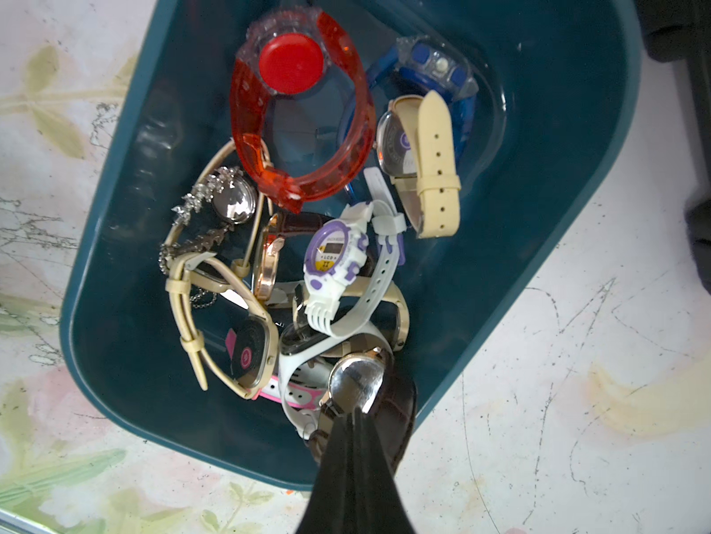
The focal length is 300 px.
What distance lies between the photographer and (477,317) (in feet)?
0.461

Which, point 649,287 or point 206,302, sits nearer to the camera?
point 206,302

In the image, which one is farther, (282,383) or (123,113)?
(282,383)

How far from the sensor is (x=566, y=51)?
0.122 metres

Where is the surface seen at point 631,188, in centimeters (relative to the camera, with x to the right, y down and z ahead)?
(17.5, -4.6, 19.3)

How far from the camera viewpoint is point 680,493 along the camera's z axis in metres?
0.295

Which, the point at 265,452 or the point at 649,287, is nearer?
the point at 265,452

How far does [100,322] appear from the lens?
0.442 ft

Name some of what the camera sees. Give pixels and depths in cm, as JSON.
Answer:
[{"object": "red translucent watch", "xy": [296, 116], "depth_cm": 16.0}, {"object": "cream-strapped watch", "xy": [432, 161], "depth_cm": 12.1}, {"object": "blue watch", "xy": [434, 65], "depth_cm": 12.5}, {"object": "brown-strapped watch", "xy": [356, 384], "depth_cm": 14.5}]

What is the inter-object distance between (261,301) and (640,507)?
40.5 centimetres

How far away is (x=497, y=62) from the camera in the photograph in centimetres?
15.0

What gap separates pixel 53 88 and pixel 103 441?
0.222 metres

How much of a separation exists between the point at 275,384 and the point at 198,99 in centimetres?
13.6

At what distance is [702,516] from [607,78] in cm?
43.6

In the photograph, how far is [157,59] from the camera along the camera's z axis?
0.095m

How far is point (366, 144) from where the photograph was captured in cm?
12.6

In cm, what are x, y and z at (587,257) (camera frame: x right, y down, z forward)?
(15.7, -0.6, 20.6)

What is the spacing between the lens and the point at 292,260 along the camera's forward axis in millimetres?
183
